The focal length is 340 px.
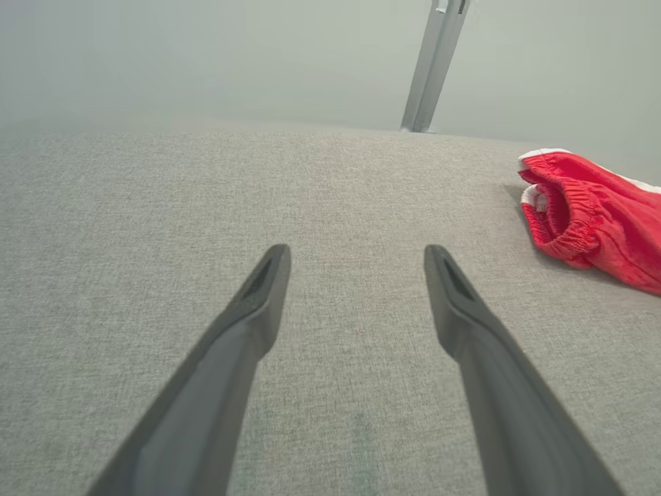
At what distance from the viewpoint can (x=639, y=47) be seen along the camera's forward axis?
2.073 feet

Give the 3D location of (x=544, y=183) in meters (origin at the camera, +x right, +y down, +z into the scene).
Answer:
(0.178, -0.054, 0.261)

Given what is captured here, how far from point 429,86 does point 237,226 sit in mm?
587

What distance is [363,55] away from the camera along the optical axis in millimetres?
595

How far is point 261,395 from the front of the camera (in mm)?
163

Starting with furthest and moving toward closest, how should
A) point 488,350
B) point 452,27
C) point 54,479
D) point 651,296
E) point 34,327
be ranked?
point 452,27 > point 651,296 > point 34,327 > point 54,479 > point 488,350

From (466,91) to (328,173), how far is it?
1.779ft

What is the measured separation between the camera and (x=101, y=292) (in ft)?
0.635

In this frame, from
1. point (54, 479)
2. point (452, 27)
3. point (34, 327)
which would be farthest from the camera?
point (452, 27)

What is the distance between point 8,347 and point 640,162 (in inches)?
27.20

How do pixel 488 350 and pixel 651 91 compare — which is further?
pixel 651 91

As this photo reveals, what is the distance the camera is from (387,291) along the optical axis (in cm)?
21.1

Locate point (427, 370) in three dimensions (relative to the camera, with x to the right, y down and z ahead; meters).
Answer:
(0.053, 0.066, 0.178)

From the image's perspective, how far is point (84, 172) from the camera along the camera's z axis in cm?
27.2

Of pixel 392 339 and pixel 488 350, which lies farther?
pixel 392 339

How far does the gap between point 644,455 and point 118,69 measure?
787mm

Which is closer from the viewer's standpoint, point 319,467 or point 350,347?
point 319,467

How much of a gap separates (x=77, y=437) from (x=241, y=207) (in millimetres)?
163

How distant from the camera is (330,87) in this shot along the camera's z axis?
2.060ft

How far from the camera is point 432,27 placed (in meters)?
0.575

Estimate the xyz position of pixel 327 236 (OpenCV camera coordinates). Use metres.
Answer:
(-0.001, -0.009, 0.240)

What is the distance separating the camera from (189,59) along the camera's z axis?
57.1 centimetres

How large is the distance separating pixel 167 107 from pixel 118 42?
12.0cm
